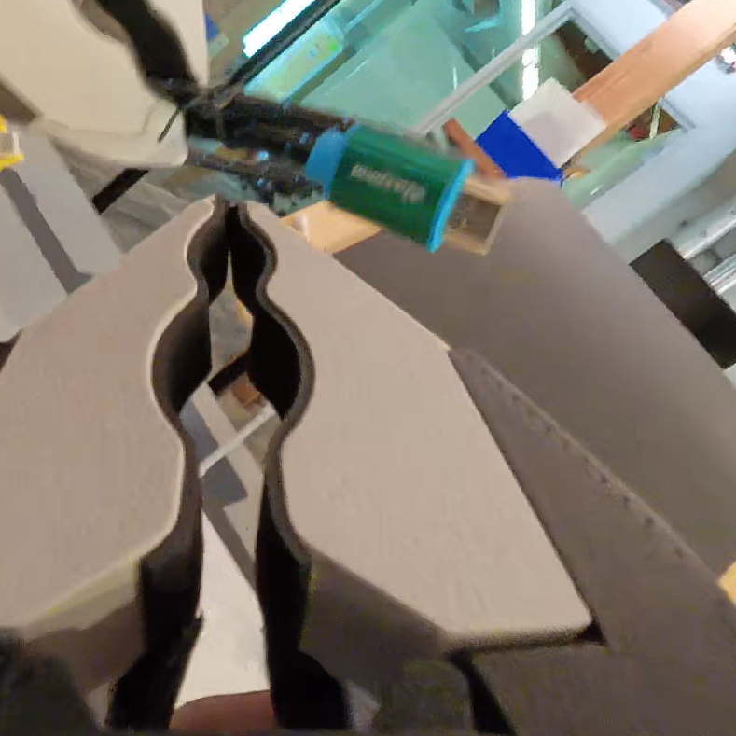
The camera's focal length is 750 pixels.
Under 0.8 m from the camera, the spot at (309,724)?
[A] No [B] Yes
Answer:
B
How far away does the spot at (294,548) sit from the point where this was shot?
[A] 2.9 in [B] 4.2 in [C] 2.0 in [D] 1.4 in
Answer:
A
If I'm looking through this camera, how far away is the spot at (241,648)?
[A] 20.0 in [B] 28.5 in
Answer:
A
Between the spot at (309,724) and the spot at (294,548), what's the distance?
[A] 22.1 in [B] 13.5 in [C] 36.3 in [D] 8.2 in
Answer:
B
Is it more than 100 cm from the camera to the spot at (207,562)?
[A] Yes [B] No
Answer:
B
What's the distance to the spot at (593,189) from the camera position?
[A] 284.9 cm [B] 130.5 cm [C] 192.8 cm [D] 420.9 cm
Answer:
D
